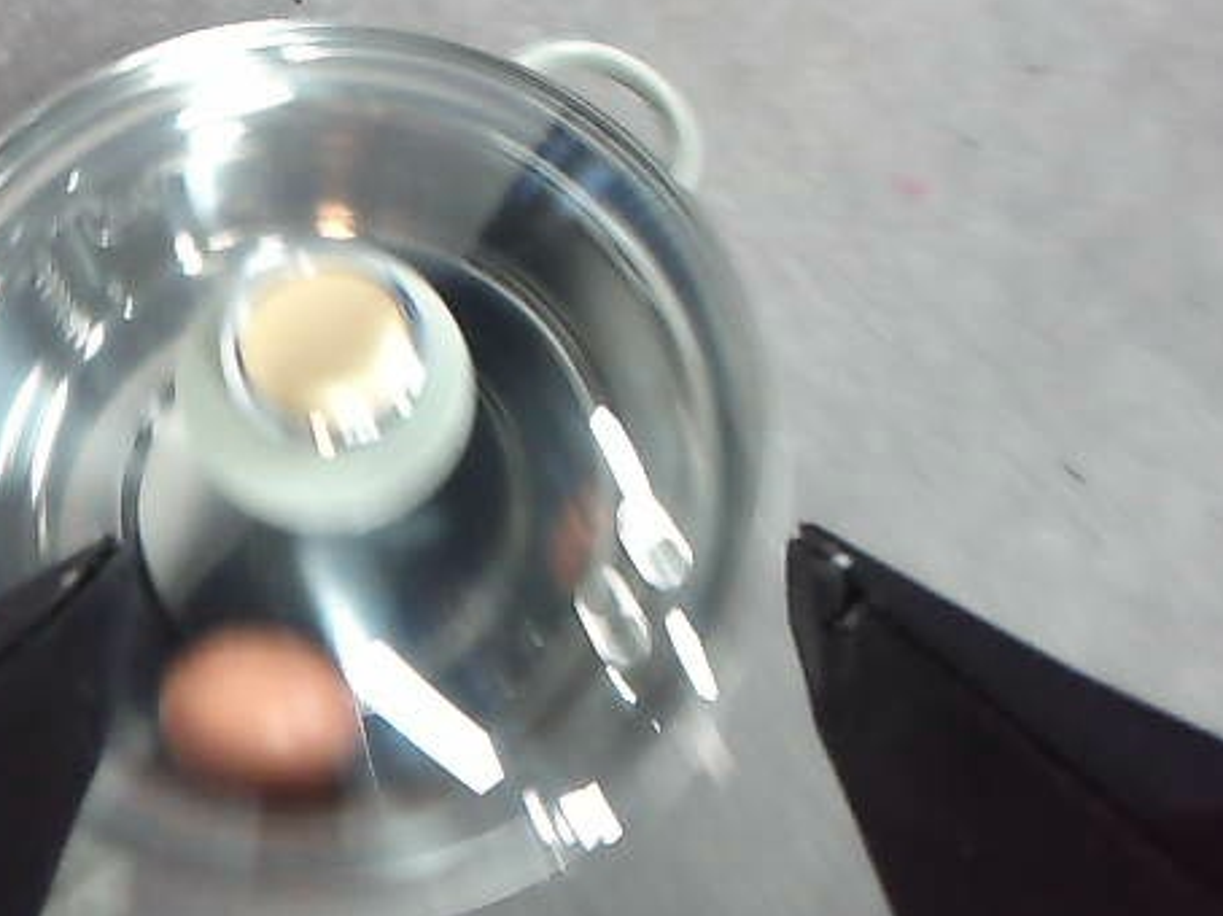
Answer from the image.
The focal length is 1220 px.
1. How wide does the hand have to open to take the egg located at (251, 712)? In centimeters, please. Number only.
5.4
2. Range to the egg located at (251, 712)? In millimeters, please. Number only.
335
